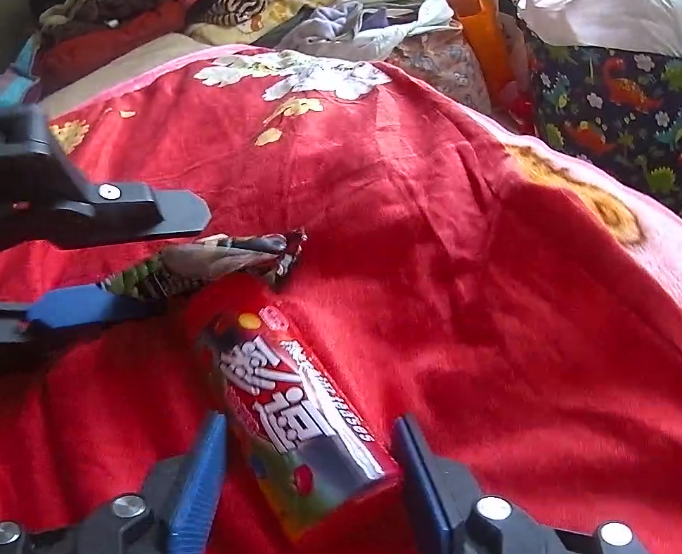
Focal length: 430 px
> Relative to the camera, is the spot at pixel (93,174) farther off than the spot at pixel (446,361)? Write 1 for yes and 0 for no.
1
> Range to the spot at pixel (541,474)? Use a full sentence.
From the look of it, the spot at pixel (541,474) is 10.6cm from the camera.
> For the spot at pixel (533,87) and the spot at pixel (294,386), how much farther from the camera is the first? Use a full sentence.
With the spot at pixel (294,386) set to zero depth, the spot at pixel (533,87) sits at 86.9cm.
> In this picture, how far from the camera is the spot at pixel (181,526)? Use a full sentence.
Measured from the camera, the spot at pixel (181,526) is 6.9cm away.
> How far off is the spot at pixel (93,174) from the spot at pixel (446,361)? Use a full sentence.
The spot at pixel (93,174) lies at a distance from the spot at pixel (446,361) of about 29.0cm.
